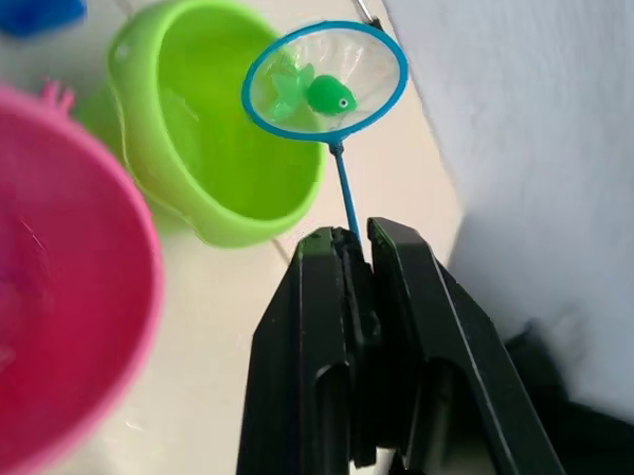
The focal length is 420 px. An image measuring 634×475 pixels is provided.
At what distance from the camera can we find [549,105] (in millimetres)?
497

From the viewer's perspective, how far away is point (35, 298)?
0.18 metres

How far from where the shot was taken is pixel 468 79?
20.45 inches

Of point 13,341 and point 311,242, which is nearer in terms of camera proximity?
point 311,242

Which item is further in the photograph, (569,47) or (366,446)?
(569,47)

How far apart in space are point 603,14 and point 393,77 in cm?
38.3

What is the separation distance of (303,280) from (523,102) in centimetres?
54.0

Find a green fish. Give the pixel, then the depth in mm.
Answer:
[325,93], 187 mm

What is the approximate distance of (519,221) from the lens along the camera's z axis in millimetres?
618

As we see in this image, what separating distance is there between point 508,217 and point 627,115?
20.2cm

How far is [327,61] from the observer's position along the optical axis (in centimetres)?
18.9

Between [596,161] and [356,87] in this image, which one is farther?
[596,161]

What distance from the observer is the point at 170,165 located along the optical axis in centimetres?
15.8

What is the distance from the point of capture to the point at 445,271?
72mm

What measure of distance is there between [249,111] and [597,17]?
1.422 ft

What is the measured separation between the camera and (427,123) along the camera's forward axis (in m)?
0.59

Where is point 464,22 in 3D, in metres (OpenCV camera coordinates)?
(0.174, -0.255, 0.481)

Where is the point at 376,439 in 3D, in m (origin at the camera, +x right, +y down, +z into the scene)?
(0.009, 0.032, 0.065)
